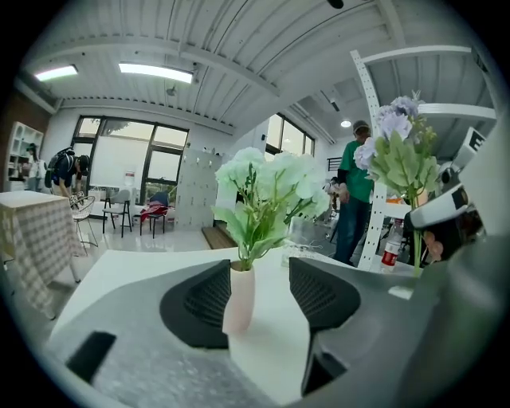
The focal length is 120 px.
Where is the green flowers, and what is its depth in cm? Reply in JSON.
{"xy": [267, 187], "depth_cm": 13.8}
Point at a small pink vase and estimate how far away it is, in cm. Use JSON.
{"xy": [238, 300], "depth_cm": 14.1}
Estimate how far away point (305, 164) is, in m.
0.123
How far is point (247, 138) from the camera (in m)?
3.510
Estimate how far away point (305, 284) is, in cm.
7.0
